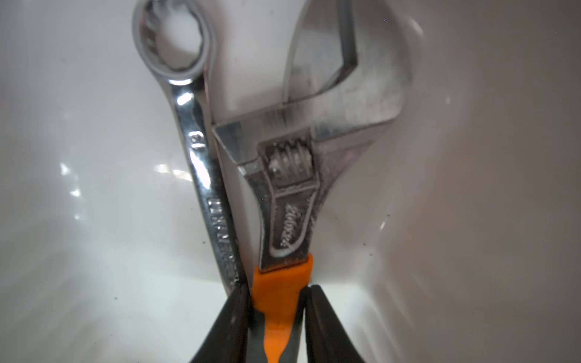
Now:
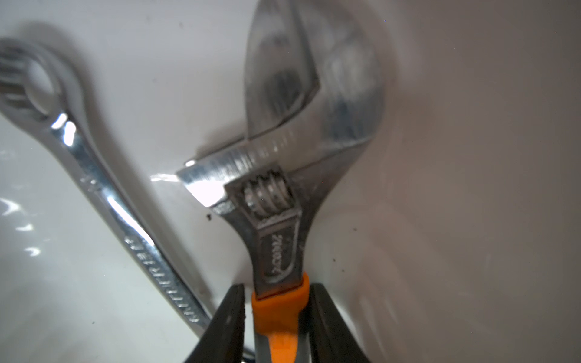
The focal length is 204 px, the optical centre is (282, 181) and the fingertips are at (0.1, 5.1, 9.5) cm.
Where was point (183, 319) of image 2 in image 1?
[225, 288]
